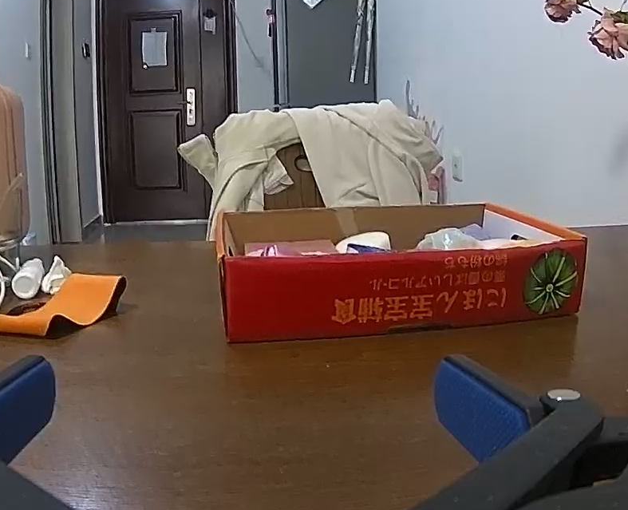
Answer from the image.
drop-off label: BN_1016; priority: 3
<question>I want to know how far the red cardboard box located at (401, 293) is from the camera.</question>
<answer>Around 0.47 m</answer>
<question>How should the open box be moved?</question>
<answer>Keep it level so nothing spills out.</answer>
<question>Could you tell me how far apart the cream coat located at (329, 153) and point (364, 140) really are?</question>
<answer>Around 0.09 m</answer>
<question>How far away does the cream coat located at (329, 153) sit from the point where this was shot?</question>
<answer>Around 1.35 m</answer>
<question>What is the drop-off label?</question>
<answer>BN_1016</answer>
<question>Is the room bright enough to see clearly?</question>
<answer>Yes, the room is evenly lit and the main objects are easy to see.</answer>
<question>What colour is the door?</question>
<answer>Dark brown.</answer>
